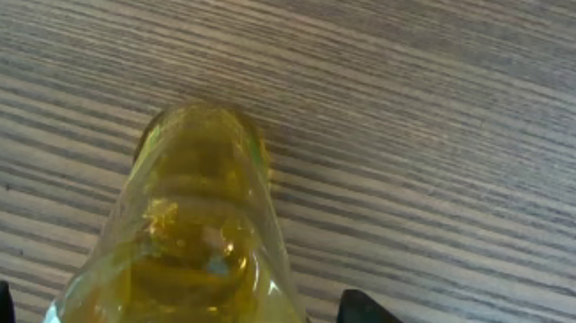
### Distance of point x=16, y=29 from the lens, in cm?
about 18.1 cm

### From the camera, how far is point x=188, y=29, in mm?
about 188 mm

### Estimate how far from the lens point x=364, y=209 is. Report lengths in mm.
about 212 mm

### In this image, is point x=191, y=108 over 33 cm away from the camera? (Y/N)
N

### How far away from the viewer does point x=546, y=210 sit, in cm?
about 21.9 cm

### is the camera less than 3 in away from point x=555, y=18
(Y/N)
N

